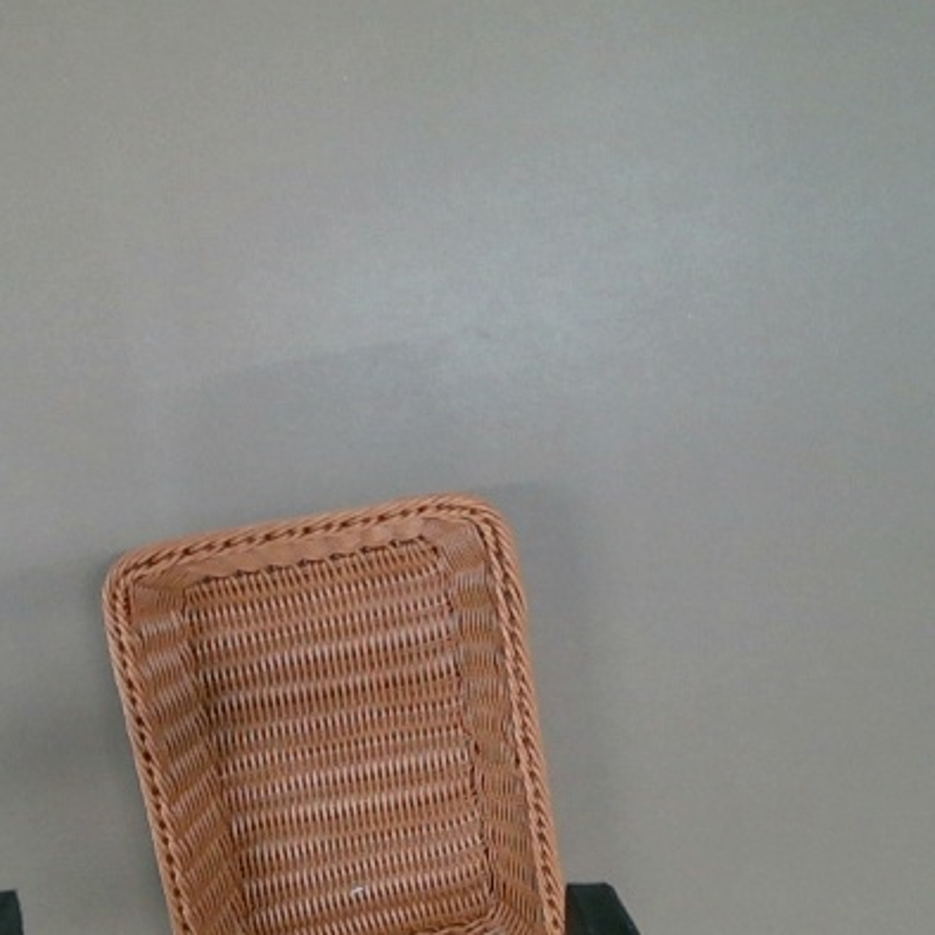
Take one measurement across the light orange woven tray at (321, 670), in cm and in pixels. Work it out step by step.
Actual span ≈ 24.2 cm
Opposite edges: (148, 811), (539, 745)
Apparent span = sqrt((539 - 148)^2 + (811 - 745)^2) = 397 px
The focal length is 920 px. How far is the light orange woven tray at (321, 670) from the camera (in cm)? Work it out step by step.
Depth = focal length * actual span / apparent span = 920 * 24.2 / 397 = 56.1 cm
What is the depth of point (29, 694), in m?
0.606
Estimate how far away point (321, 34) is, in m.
0.542
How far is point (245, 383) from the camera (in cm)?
57.4
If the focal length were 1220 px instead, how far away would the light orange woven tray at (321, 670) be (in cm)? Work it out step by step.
Depth = focal length * actual span / apparent span = 1220 * 24.2 / 397 = 74.4 cm
